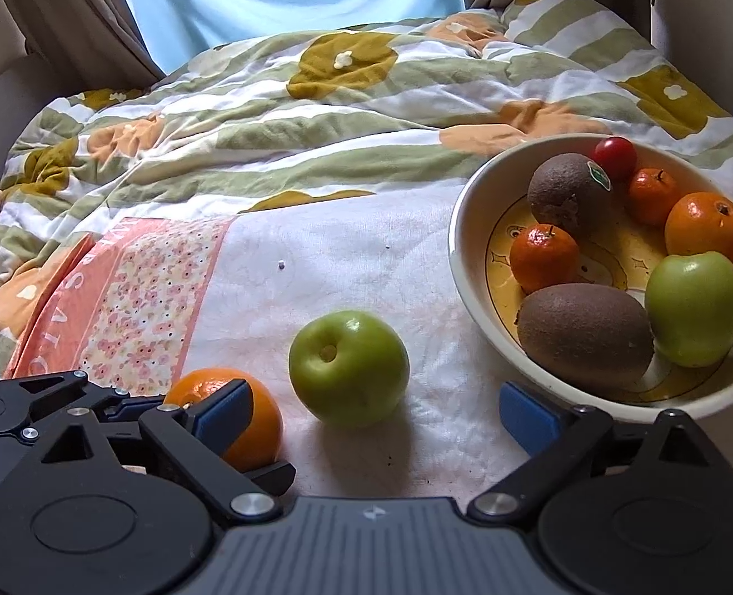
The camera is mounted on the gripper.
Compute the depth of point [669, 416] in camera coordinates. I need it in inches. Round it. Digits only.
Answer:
3
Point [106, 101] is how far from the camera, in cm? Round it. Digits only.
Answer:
108
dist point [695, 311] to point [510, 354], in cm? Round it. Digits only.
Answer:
9
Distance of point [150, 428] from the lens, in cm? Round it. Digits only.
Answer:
8
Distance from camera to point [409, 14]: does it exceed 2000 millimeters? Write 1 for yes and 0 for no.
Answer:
0
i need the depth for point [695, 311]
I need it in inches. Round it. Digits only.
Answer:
5
